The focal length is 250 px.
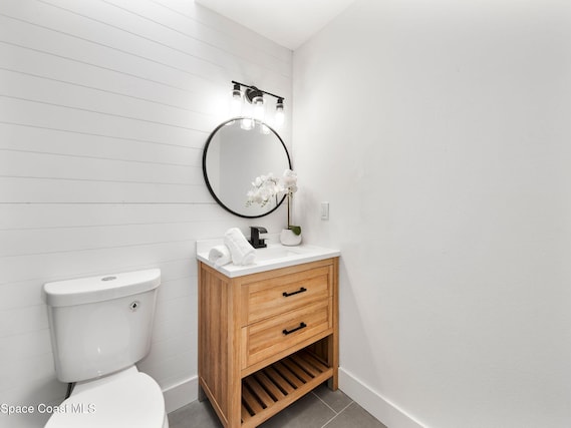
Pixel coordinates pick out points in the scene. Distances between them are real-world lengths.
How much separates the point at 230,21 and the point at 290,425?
2.44 m

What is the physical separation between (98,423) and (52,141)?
1.15 m

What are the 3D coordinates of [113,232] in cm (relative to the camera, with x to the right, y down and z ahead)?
(-86, 9, 126)

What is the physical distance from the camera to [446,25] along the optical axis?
1.12 metres

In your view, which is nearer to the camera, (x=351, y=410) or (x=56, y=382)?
(x=56, y=382)

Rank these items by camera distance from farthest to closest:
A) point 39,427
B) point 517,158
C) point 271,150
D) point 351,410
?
point 271,150
point 351,410
point 39,427
point 517,158

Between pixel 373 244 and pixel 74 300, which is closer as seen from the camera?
pixel 74 300

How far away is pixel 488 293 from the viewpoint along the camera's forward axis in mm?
1016

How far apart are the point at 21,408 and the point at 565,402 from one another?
209cm

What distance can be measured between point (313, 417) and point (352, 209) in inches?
46.3

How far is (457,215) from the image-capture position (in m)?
1.09

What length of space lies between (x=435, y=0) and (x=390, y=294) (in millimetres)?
1404

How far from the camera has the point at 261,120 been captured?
1775 millimetres

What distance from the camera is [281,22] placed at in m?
1.69

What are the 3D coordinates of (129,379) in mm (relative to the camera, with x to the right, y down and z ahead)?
(-671, 712, 1077)

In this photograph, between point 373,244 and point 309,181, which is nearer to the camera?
point 373,244

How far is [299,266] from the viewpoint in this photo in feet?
4.64

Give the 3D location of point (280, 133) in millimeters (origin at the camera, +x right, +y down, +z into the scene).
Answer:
(-40, -608, 1911)

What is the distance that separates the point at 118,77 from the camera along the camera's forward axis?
1.27 m

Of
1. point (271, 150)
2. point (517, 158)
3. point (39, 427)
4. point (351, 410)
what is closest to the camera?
point (517, 158)

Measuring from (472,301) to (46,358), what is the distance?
1.87 m

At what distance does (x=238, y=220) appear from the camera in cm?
168

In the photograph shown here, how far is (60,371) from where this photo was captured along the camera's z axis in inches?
41.2
